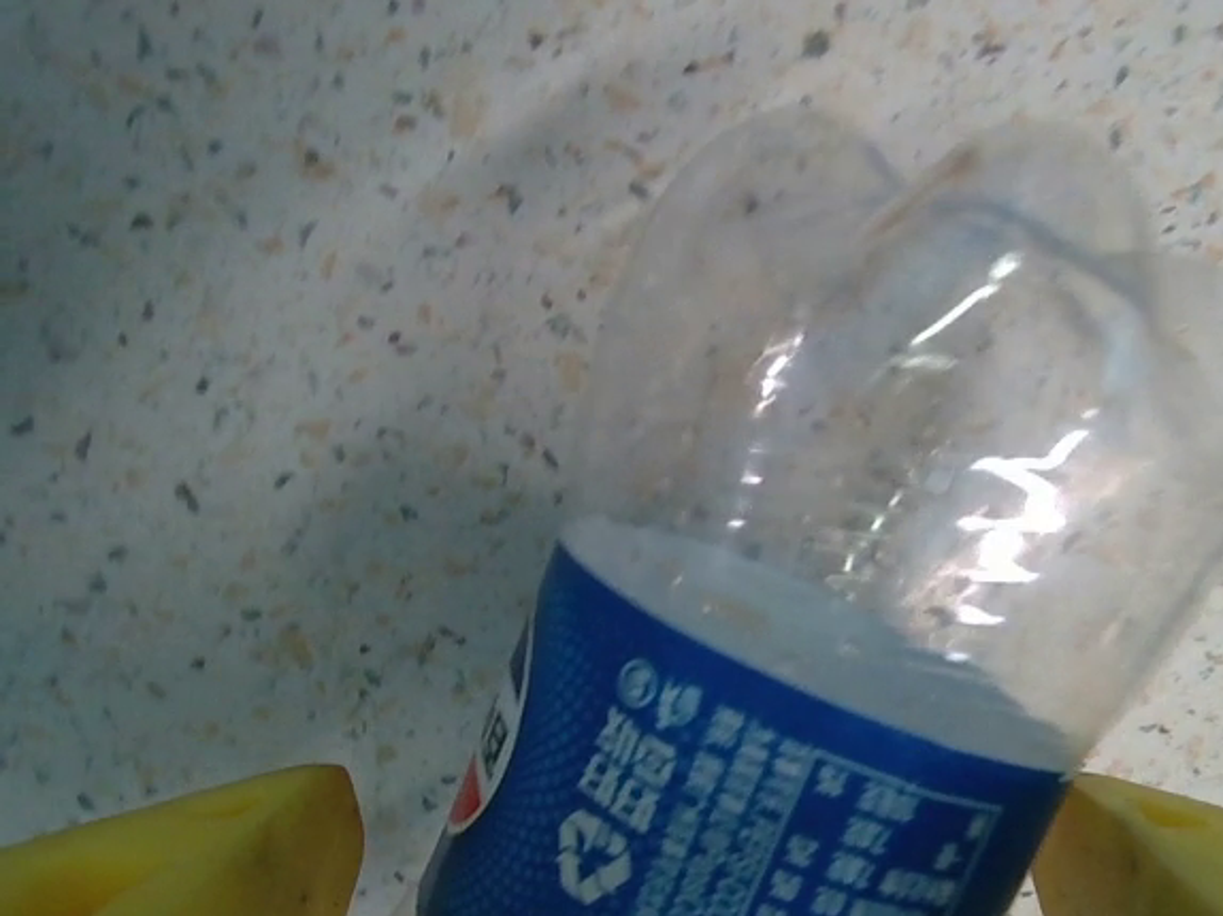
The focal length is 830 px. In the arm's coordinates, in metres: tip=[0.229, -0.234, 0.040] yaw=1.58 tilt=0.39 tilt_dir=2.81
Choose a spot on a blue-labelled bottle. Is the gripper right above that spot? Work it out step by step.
Blue-labelled bottle: at (787, 831)
Where the gripper would land: (692, 814)
Offset right in the image ≈ 0.003 m
Offset up in the image ≈ 0.014 m, after correcting for the viewing angle (in raw pixels, the point is below the landing spot)
Image right, in the arm's axes = (cos(yaw), sin(yaw)) = (cos(1.58), sin(1.58)) = (-0.009, 1.000)
Image up, in the arm's axes = (-sin(yaw), cos(yaw)) = (-1.000, -0.009)
Move = offset right × image right + offset up × image up = 0.003 × (-0.009, 1.000) + 0.014 × (-1.000, -0.009) = (-0.014, 0.003) m
Target = tip + move = (0.229, -0.234) + (-0.014, 0.003) = (0.215, -0.231) m
Length of the move = √((-0.014)² + 0.003²) = 0.014 m
Lined up (within 0.02 m)? 0.014 < 0.02, so yes
